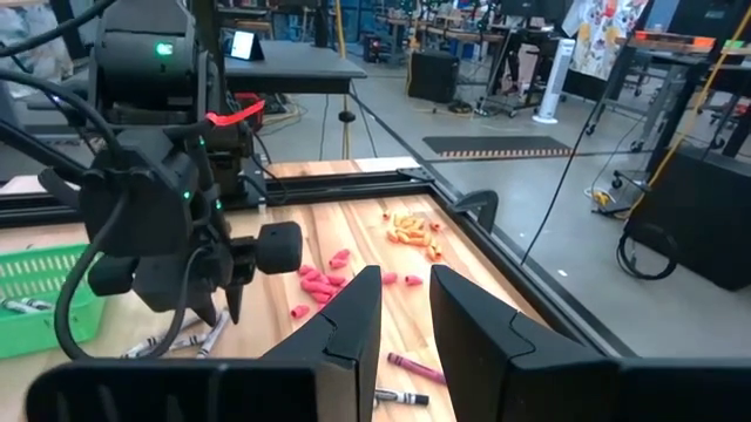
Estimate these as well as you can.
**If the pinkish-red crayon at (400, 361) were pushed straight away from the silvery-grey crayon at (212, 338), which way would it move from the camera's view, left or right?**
right

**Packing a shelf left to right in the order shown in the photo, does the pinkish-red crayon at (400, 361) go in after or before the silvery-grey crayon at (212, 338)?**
after

